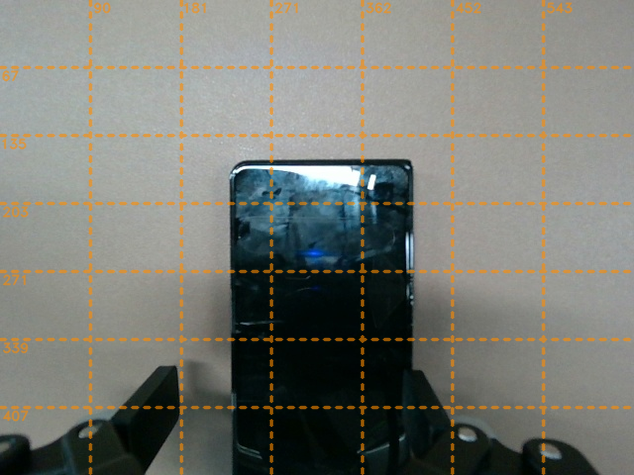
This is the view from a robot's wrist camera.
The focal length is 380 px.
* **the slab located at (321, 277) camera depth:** 151 millimeters
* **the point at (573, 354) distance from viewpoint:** 161 millimeters
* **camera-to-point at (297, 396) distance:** 151 millimeters
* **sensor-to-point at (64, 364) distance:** 165 millimeters
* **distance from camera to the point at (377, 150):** 160 millimeters
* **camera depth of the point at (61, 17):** 161 millimeters
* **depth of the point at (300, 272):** 151 millimeters
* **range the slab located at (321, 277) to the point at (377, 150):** 58 millimeters
